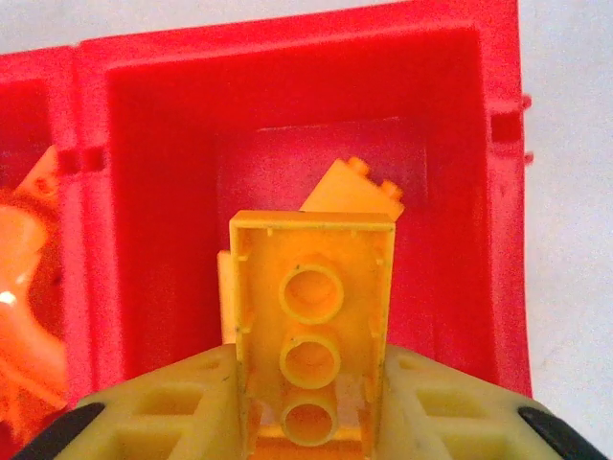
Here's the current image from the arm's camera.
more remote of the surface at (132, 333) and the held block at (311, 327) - the surface at (132, 333)
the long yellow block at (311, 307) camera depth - 8.0 cm
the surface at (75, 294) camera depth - 11.0 cm
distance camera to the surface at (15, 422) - 16.5 cm
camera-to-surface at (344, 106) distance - 15.0 cm
